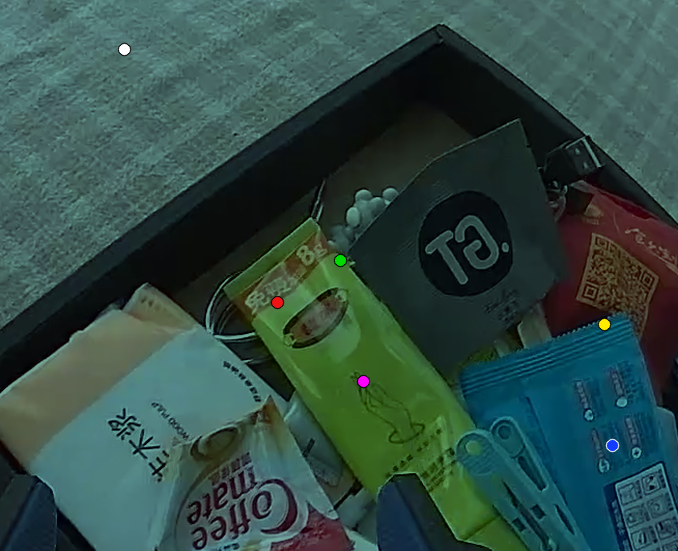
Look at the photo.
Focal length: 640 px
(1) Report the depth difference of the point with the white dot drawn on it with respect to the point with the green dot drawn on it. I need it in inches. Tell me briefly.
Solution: 4.0 inches, approximately.
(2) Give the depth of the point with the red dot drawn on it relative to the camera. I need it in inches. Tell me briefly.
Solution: The point with the red dot drawn on it sits about 9.5 inches away.
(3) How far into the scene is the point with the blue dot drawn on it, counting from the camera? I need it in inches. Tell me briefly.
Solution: Depth: 7.8 inches.
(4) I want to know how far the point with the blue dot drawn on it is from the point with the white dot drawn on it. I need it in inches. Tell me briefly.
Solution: 12.6 inches
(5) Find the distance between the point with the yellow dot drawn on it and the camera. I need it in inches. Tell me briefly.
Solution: The depth is 8.5 inches.
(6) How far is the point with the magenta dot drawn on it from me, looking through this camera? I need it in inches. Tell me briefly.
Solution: That's 8.6 inches.
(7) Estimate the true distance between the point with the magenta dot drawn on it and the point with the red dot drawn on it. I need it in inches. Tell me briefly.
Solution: Looks like 1.9 inches.
